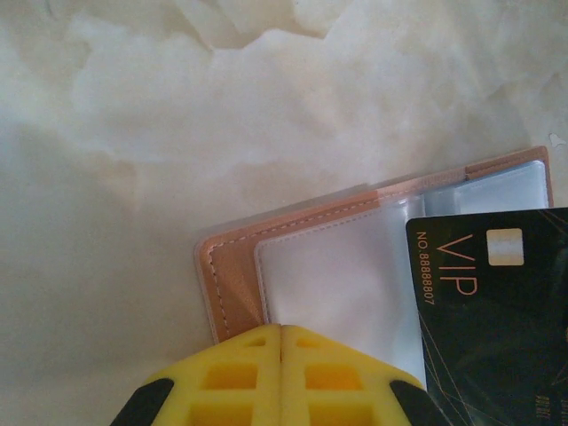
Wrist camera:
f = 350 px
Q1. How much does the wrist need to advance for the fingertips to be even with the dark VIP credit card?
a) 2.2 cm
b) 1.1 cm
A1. b) 1.1 cm

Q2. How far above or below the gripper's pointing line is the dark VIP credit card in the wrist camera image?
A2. up 1.6 cm

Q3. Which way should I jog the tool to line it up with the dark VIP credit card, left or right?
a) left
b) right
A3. b) right

